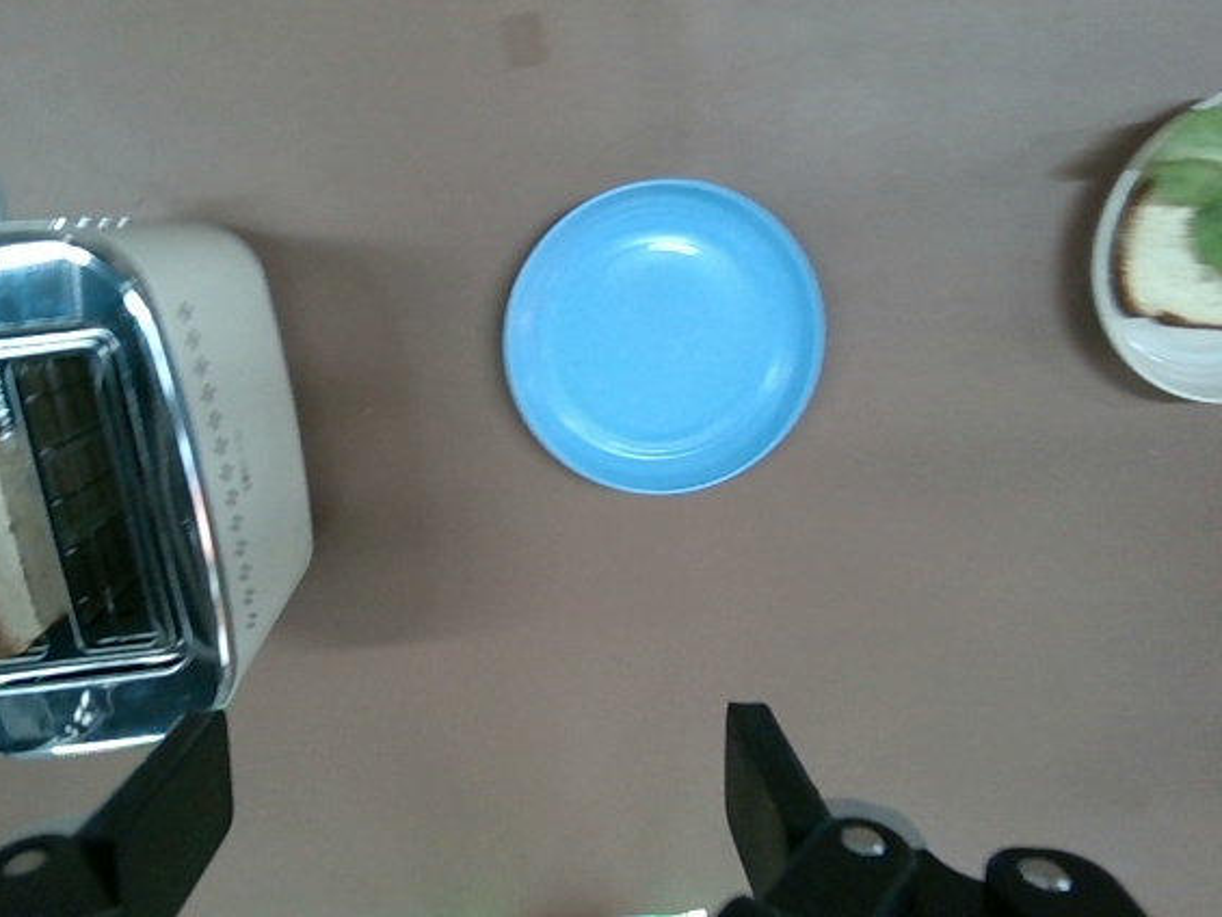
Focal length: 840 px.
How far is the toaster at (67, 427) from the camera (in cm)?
39.1
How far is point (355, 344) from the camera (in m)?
0.54
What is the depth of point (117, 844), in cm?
11.3
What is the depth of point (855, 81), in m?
0.51
